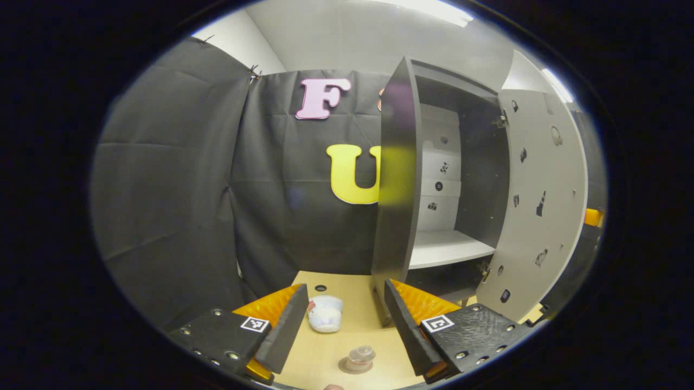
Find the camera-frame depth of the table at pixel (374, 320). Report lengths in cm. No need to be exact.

The depth is 54cm.

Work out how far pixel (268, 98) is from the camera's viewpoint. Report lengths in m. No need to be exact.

It's about 0.80m away.

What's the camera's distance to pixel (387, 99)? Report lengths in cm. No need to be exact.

I'd say 55cm.

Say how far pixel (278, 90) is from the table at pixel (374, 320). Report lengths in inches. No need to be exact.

roughly 57in

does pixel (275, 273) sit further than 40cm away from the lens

Yes

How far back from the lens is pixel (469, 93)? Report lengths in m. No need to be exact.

0.36m or so.

